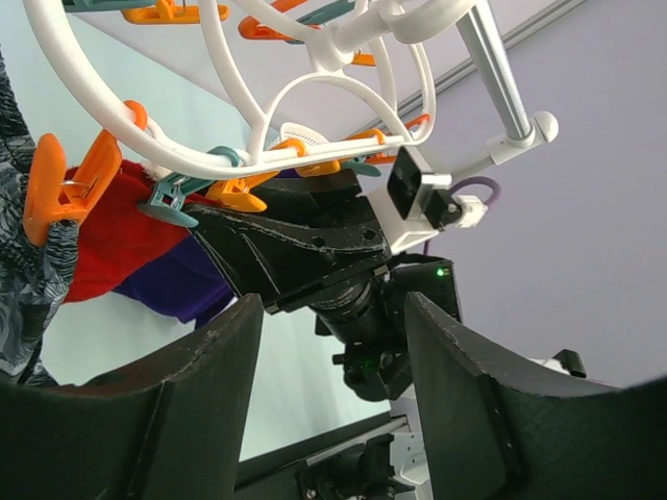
Looking at this photo, what's the depth of point (586,40) in inches? Answer in JSON.
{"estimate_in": 32.1}

What depth does the camera see point (228,126) at in inches? Answer in JSON.
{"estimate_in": 33.0}

Which is further into the scene, point (131,195) or point (174,473)? Answer in JSON.
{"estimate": "point (131,195)"}

Range to point (437,186) in inches? Answer in JSON.
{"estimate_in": 10.4}

How long would a straight line from point (131,195) to point (228,126) be in inches? Answer in JSON.
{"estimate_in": 27.2}

Estimate the distance from the camera to point (363,416). In inches, please. Answer in JSON.
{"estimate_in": 34.0}

Estimate how far point (543,155) lies from point (586,40) in the physical scene. In inches, please. Answer in JSON.
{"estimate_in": 9.9}

